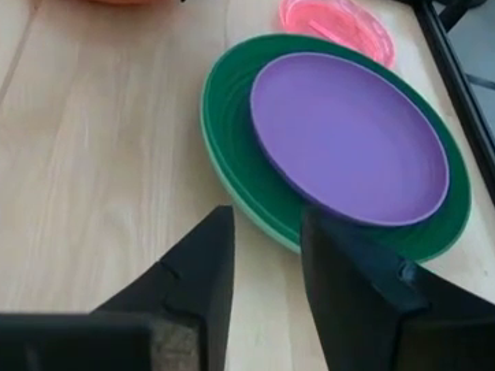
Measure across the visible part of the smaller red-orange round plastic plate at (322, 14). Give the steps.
True span ≈ 15.2 cm
Opposite edges: (282, 1), (391, 40)
Span in pixels = √((391 − 282)² + (40 − 1)²) = 116 px
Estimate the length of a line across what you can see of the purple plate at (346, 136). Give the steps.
True span ≈ 18.8 cm
Opposite edges: (254, 81), (443, 199)
Span in pixels = √((443 − 254)² + (199 − 81)²) = 223 px
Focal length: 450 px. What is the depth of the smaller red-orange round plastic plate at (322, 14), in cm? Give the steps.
Depth = focal length × true span ÷ span in pixels = 450 × 15.2 ÷ 116 = 59.0 cm
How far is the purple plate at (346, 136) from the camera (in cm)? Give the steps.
Depth = focal length × true span ÷ span in pixels = 450 × 18.8 ÷ 223 = 37.9 cm
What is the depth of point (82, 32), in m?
0.42
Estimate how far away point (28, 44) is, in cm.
39.1
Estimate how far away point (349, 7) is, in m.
0.58
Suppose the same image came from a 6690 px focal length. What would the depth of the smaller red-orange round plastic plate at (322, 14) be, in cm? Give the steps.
Depth = focal length × true span ÷ span in pixels = 6690 × 15.2 ÷ 116 = 876.6 cm
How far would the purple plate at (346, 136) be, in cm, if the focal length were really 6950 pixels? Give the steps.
Depth = focal length × true span ÷ span in pixels = 6950 × 18.8 ÷ 223 = 585.9 cm
